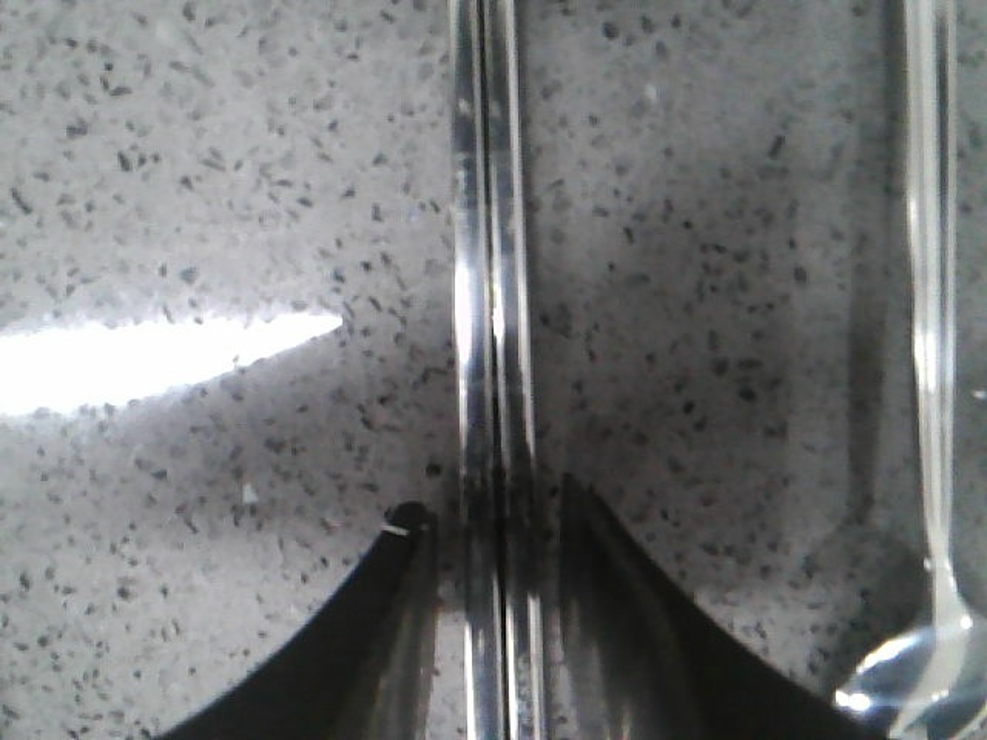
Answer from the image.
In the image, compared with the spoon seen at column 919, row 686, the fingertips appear higher.
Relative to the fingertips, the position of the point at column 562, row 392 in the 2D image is higher.
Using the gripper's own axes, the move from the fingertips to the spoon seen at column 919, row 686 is 7.7 centimetres to the right, 3.7 centimetres down and 1.4 centimetres forward.
